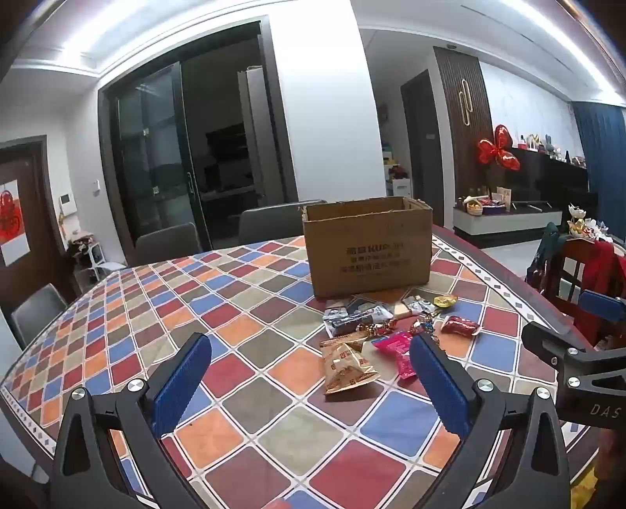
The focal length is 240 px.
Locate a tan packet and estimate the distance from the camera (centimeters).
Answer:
[346, 368], 26.0 centimeters

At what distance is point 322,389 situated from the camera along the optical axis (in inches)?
10.47

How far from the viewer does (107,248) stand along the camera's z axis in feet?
5.24

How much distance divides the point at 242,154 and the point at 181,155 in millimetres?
2084

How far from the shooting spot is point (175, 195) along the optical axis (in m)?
1.59

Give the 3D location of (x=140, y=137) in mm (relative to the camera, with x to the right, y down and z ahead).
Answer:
(-1352, -1025, 1360)

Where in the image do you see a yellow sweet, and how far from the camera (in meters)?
(445,300), 0.352 meters

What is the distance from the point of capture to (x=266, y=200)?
1.77 meters

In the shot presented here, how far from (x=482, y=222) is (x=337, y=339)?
2.44 meters

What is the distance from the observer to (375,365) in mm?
285

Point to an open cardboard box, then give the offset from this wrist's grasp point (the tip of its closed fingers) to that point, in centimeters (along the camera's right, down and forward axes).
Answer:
(368, 247), offset (10.0, -6.7, 27.4)

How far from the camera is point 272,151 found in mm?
1493

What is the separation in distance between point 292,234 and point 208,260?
0.33m

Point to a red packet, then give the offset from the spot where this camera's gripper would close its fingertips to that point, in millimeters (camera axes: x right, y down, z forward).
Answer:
(460, 325), offset (218, 51, 162)

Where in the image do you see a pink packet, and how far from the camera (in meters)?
[397, 351], 0.271 meters

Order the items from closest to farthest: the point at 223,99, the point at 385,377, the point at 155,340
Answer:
the point at 385,377, the point at 155,340, the point at 223,99

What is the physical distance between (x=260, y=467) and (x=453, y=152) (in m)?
2.86

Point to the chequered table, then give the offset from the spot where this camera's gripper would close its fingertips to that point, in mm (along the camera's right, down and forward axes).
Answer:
(164, 313), offset (-338, 76, 350)

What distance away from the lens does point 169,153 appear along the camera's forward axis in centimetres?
144.7

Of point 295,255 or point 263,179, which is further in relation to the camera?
point 263,179

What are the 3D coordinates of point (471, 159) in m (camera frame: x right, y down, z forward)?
(1.790, -1.182, 2.039)

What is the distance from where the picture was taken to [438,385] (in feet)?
0.25

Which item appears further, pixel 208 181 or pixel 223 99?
pixel 208 181
